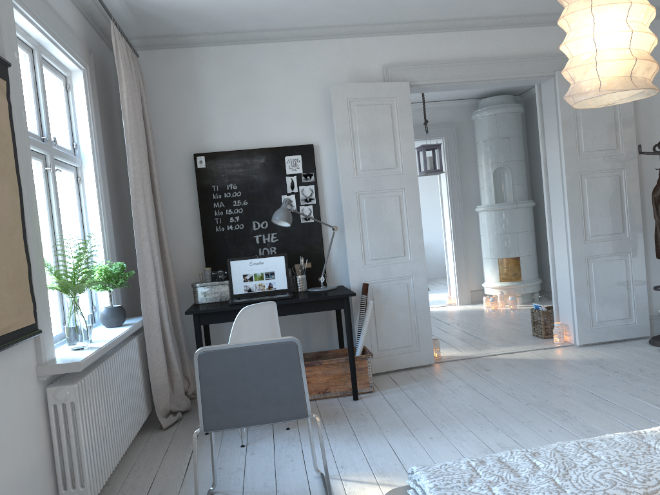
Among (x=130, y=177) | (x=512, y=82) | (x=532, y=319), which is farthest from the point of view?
(x=532, y=319)

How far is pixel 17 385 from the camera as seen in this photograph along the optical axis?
2.23 meters

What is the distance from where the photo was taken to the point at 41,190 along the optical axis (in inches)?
119

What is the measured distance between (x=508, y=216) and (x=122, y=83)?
207 inches

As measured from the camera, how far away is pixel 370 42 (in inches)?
184

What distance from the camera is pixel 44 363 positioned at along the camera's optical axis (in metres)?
2.45

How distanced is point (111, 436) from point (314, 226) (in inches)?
90.0

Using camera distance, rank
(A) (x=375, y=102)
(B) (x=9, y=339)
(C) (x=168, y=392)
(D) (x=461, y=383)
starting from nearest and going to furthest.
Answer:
(B) (x=9, y=339) < (C) (x=168, y=392) < (D) (x=461, y=383) < (A) (x=375, y=102)

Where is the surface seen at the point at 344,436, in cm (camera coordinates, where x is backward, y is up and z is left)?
(-334, -104, -8)

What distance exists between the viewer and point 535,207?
7987mm

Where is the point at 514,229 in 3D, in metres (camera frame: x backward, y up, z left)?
(-7.39, 0.37, -2.38)

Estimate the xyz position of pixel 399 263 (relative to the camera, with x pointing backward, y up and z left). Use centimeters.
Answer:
(-465, -5, -56)

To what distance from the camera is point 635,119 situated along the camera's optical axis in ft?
16.3

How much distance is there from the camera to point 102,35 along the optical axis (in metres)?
4.10

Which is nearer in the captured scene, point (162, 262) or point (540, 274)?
point (162, 262)

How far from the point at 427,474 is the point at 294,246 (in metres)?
3.32

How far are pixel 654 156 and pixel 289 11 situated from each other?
3373 mm

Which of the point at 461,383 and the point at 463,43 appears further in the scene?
the point at 463,43

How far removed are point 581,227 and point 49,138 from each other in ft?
13.4

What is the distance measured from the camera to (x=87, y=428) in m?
2.55

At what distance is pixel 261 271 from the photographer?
425cm

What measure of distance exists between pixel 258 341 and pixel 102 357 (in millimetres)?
1249

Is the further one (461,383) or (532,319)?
(532,319)
